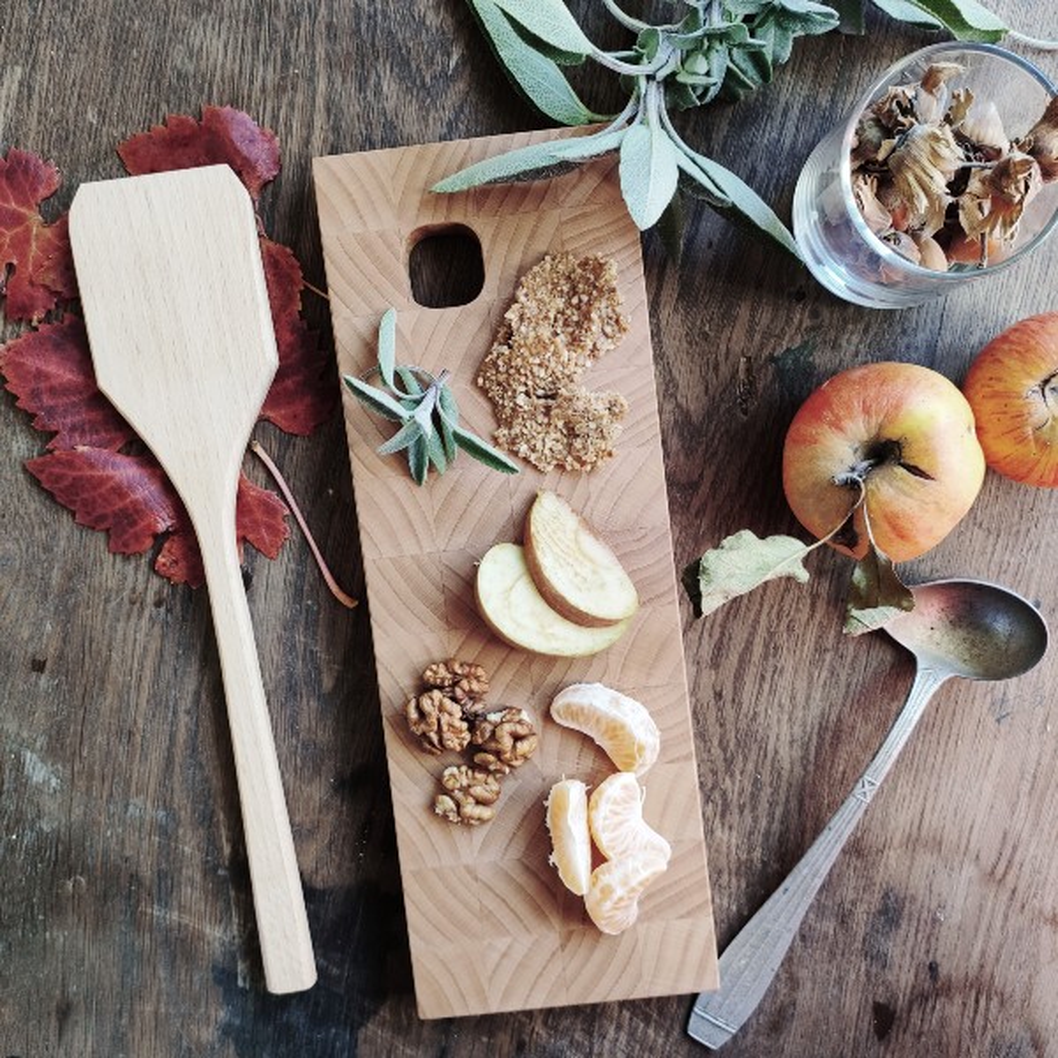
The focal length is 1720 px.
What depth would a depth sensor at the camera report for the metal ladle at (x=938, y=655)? 635 millimeters.
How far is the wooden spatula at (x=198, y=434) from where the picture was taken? I'd say 622 millimeters.
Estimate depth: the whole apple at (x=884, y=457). 597 millimeters or so.
